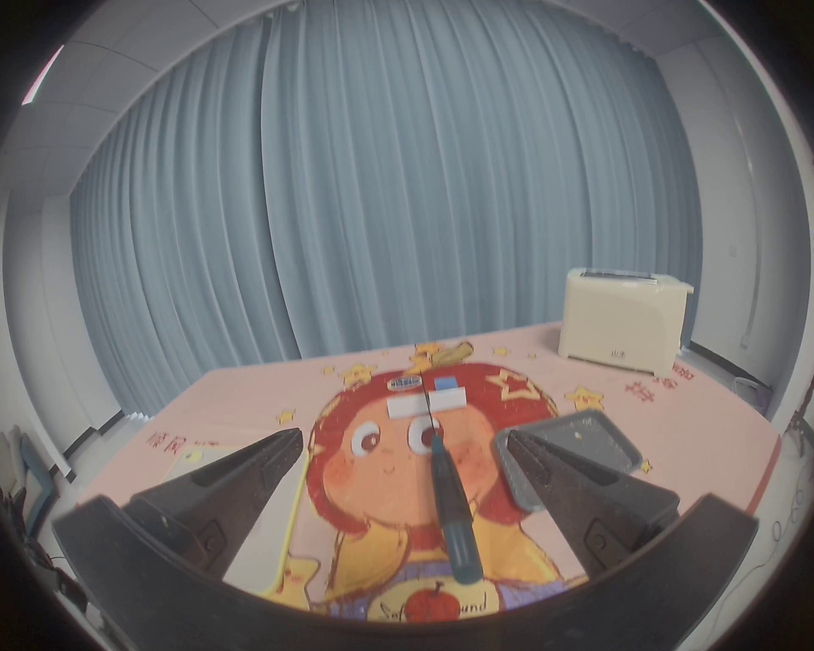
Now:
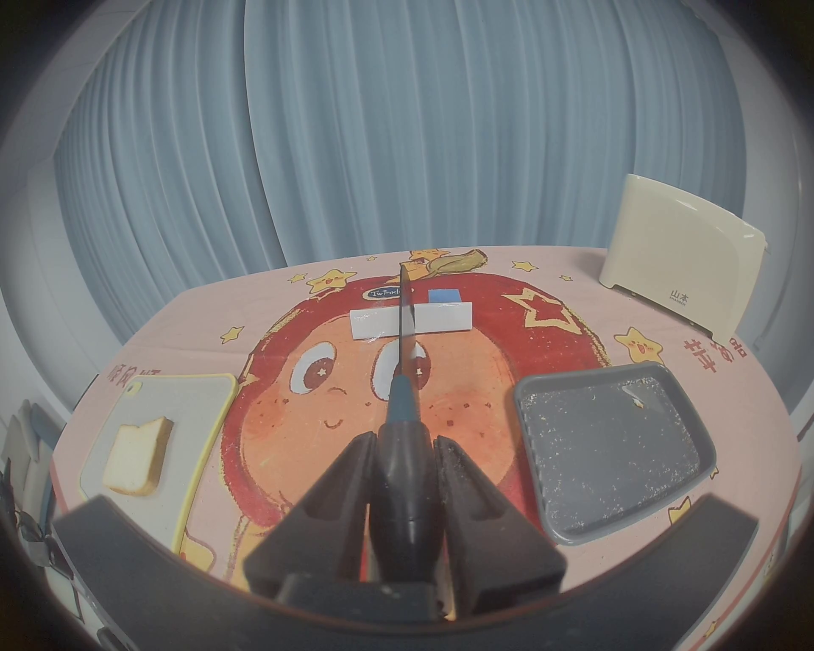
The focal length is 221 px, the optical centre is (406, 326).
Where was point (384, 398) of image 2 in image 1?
[418, 453]
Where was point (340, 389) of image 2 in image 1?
[388, 450]
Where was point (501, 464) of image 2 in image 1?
[491, 478]
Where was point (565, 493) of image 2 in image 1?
[528, 488]
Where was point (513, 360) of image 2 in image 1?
[494, 422]
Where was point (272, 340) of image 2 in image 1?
[326, 421]
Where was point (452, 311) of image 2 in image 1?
[452, 395]
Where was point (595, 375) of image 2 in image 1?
[548, 423]
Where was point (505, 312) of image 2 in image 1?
[487, 391]
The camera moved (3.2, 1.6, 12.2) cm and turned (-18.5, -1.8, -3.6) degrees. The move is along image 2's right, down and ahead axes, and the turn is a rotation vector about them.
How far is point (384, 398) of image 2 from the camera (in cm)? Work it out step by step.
Same point in image 1: (418, 453)
Lens distortion: too large to triangulate
Depth by eye ≈ 15.6 cm
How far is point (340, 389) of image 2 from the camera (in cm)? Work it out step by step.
Same point in image 1: (388, 450)
Lens distortion: too large to triangulate
Depth by eye ≈ 16.6 cm
